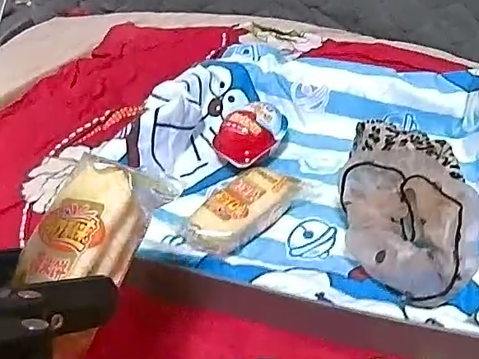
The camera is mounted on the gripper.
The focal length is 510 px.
[request] Compute the depth of the packet seen at (255, 198) in camera coordinates. Tell me briefly.
[reply] In camera coordinates, the packet seen at (255, 198) has a depth of 14.0 inches.
[request] Verify: width of the packet seen at (255, 198) > 0.7 inches? Answer yes or no.
[reply] Yes
